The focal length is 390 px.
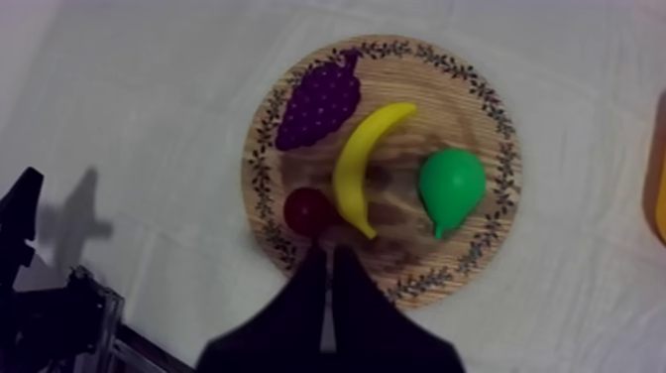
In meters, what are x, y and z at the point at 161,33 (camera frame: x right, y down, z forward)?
(-0.262, -0.221, 0.475)

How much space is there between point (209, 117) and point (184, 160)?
0.199 feet

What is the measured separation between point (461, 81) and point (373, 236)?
19.7 cm

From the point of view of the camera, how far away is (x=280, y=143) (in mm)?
409

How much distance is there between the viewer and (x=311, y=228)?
0.387 meters

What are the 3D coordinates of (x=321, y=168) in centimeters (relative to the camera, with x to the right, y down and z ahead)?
(-2.5, -2.1, 42.2)

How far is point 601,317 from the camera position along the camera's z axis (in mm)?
365

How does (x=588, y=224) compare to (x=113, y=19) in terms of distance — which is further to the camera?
(x=113, y=19)

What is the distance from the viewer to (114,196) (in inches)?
17.82

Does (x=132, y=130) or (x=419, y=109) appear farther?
(x=132, y=130)

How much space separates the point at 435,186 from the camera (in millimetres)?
357

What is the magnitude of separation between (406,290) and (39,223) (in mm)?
554

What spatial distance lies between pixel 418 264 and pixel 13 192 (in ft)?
1.413

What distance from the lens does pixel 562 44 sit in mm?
407

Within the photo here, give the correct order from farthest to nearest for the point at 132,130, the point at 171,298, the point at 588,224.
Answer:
the point at 132,130 > the point at 171,298 > the point at 588,224

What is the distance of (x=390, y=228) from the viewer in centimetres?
40.4

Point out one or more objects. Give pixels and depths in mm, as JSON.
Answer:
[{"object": "board", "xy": [450, 110], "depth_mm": 409}]

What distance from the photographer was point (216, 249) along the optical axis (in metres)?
0.427
